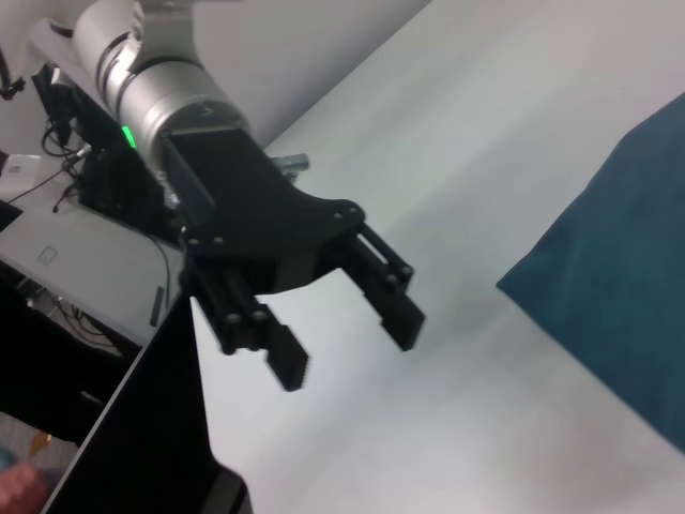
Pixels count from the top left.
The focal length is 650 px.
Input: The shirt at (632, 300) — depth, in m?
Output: 0.303 metres
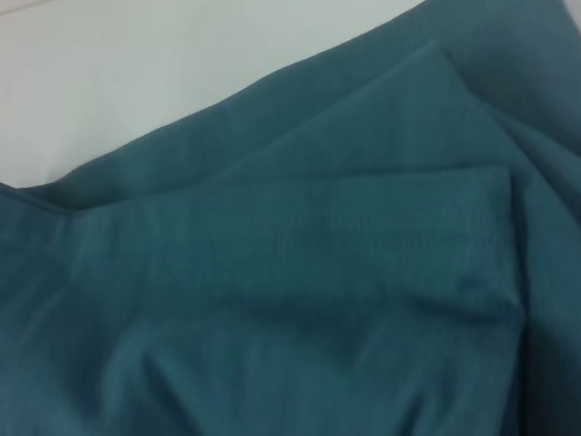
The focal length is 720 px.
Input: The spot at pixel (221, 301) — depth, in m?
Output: 0.252 metres
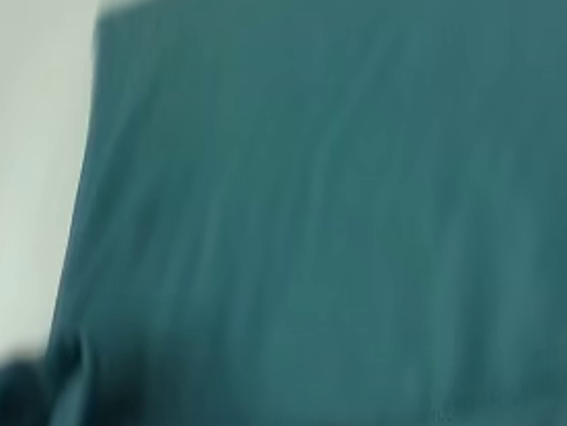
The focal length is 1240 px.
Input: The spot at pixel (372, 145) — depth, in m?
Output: 0.493 metres
